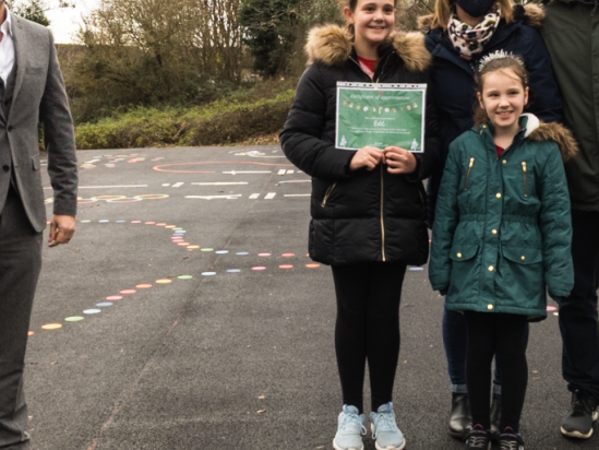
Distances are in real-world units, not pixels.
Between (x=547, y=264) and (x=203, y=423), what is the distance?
1.67 metres

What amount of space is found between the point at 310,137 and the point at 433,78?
1.94 ft

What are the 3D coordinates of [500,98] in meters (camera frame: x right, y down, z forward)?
(0.78, -0.49, 3.28)

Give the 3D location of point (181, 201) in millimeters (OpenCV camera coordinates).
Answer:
(-1648, -328, 11877)

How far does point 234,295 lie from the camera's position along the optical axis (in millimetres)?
6355

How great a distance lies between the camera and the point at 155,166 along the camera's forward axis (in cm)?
1758

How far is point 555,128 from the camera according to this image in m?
3.37

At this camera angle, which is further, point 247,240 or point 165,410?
point 247,240

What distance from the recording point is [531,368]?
14.8 feet

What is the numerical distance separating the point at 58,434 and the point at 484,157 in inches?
86.7

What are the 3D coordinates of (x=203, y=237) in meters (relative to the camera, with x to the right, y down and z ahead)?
(-1.01, 0.13, 8.95)

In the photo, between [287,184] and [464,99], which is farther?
[287,184]

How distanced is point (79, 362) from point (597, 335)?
2.79m

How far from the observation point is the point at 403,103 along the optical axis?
3402 mm

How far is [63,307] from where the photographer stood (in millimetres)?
6132

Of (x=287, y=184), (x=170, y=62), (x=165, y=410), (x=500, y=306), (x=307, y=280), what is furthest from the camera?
(x=170, y=62)

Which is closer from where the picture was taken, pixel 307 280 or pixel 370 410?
pixel 370 410

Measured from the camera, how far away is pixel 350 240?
3419 millimetres

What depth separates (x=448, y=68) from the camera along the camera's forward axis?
140 inches

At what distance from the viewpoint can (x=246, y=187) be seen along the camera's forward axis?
13374 millimetres

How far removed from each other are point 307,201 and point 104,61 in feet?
74.5

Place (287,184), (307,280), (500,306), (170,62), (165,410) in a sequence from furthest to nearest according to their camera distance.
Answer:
(170,62) > (287,184) > (307,280) > (165,410) > (500,306)

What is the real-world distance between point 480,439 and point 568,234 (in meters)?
0.88
